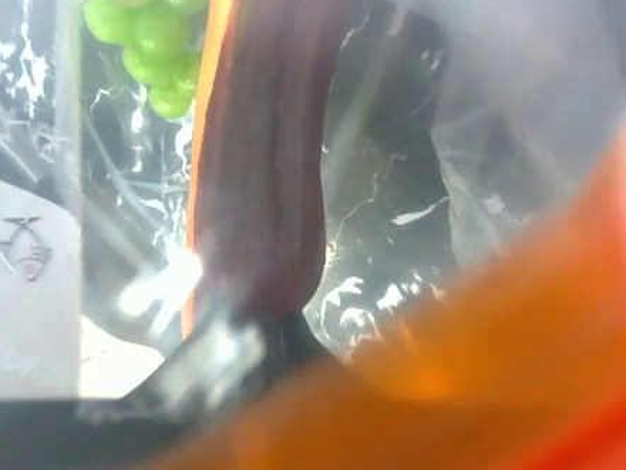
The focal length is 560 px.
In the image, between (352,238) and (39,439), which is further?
(352,238)

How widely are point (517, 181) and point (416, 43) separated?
0.180 feet

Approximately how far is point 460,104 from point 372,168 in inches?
1.63

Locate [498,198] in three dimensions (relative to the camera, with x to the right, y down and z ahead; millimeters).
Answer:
(60, -12, 187)

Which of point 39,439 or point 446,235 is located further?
point 446,235

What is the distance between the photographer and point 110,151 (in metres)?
0.305

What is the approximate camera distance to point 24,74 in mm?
328

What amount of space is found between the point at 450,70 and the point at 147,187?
0.590 feet

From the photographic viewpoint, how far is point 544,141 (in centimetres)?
17.3

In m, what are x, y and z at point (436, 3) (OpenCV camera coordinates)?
(0.038, -0.072, 0.174)

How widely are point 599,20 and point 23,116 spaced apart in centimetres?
32.9

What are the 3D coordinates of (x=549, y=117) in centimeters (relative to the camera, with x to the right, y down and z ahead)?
(7.0, -3.5, 16.9)

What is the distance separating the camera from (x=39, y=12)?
0.972 feet

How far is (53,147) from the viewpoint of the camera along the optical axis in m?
0.340

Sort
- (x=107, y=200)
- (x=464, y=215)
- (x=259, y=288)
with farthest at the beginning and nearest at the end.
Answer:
(x=107, y=200) > (x=464, y=215) > (x=259, y=288)

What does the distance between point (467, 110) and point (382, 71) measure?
0.105ft

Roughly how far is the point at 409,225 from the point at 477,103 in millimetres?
52

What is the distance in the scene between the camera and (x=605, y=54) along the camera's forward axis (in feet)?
0.510

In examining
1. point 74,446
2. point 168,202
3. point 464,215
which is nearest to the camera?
point 74,446

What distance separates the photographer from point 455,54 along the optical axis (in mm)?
178

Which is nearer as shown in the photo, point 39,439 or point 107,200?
point 39,439

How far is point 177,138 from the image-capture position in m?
0.269

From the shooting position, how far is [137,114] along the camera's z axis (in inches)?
11.00
